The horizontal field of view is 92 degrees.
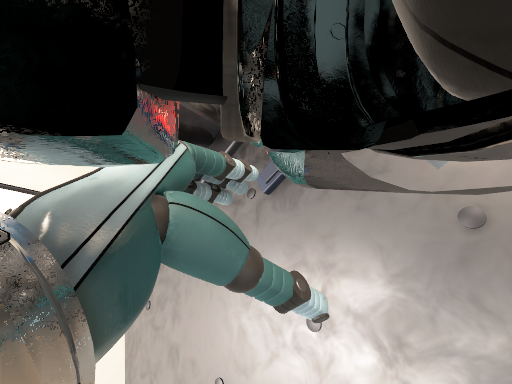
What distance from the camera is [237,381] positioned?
1.649ft

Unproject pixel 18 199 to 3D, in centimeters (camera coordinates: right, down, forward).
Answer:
(-168.8, 5.3, 177.1)

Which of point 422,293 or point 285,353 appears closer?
point 422,293

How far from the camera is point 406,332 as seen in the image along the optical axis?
333 millimetres

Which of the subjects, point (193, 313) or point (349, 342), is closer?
point (349, 342)

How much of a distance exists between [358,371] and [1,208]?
241.9cm

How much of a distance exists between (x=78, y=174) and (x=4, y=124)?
257.4cm

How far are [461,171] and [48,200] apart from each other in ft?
1.42

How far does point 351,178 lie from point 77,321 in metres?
0.05

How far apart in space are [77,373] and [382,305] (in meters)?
0.41

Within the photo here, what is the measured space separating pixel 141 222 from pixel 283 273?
0.06 metres

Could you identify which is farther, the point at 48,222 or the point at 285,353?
the point at 285,353

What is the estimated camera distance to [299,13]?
46 millimetres

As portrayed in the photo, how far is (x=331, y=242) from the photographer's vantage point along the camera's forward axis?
0.44 m

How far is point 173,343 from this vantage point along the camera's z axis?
2.255 ft

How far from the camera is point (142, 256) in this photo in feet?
0.21

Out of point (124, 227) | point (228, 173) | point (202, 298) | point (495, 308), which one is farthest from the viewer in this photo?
point (202, 298)

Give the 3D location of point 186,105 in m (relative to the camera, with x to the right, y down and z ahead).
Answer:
(-0.188, -0.234, 0.676)

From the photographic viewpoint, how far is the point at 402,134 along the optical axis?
18 millimetres

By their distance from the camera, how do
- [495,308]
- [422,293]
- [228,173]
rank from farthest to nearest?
[422,293], [495,308], [228,173]

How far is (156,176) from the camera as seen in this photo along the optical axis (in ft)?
0.28

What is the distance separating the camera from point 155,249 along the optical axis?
71 mm

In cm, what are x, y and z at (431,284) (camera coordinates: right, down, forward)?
(23.1, 12.2, 32.9)
